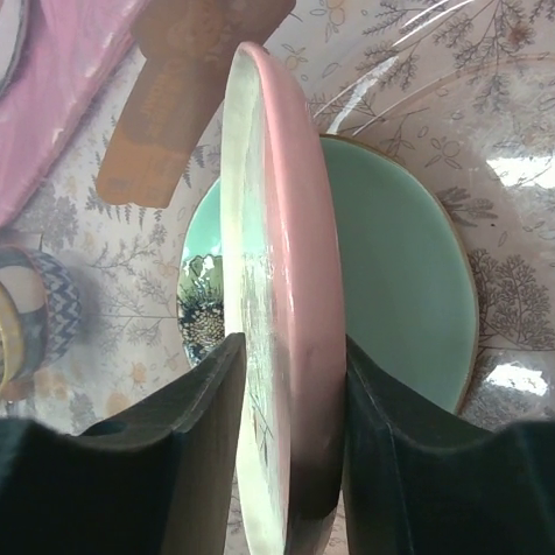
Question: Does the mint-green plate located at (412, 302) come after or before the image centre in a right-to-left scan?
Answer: before

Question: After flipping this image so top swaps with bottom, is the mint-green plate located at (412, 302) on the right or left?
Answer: right

